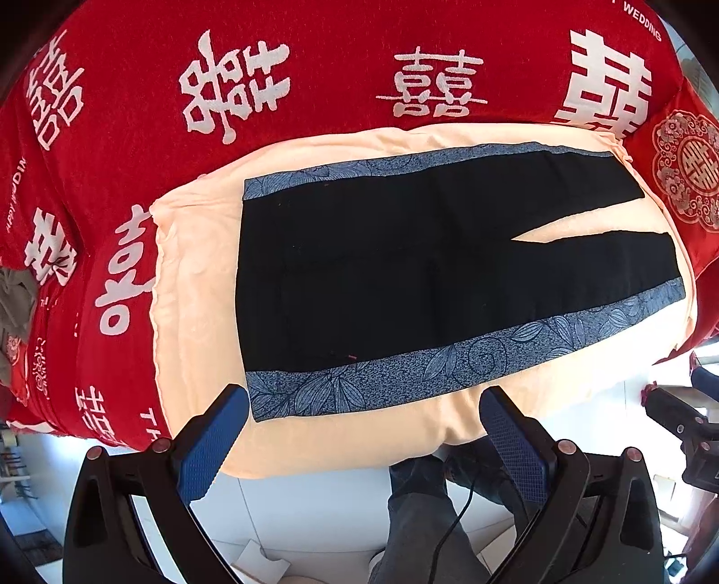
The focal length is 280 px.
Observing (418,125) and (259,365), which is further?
(418,125)

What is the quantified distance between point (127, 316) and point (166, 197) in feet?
0.807

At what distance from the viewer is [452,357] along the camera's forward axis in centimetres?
31.4

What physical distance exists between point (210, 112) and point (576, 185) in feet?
2.115

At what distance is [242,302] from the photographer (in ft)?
1.117

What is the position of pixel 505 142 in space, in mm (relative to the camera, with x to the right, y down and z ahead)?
(269, -307, 400)

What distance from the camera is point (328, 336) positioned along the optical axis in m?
0.323

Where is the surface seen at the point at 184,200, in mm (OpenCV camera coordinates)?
(-339, -205, 424)

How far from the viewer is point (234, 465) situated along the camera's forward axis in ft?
1.077

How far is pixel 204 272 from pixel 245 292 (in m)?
0.096

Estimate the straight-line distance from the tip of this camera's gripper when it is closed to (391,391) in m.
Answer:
0.195

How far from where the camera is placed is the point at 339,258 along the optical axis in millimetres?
352

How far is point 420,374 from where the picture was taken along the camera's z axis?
31.4 cm

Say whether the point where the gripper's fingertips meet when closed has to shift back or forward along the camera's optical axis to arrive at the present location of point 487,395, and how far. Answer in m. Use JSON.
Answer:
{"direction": "back", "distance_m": 0.026}

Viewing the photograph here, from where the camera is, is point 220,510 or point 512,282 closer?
point 512,282

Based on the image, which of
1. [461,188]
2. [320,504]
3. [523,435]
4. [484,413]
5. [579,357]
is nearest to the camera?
[523,435]

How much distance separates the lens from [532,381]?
0.315 meters

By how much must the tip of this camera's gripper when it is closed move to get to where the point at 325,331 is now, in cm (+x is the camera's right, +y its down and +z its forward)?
(-4.3, -0.5, 19.4)

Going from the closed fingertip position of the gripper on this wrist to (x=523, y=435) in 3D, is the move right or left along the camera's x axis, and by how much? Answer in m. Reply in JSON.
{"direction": "right", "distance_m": 0.053}

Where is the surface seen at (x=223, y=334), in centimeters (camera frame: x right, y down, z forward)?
(-19.0, 3.7, 34.5)

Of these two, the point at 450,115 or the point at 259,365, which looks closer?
the point at 259,365

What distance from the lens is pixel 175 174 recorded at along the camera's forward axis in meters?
0.408

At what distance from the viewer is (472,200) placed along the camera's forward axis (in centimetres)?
36.9

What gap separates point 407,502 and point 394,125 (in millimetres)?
715

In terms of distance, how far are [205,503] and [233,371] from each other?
881 millimetres

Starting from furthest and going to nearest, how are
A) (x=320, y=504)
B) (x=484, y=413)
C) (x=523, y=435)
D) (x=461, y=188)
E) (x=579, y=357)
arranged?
(x=320, y=504) → (x=461, y=188) → (x=579, y=357) → (x=484, y=413) → (x=523, y=435)

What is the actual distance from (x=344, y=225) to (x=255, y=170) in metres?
0.220
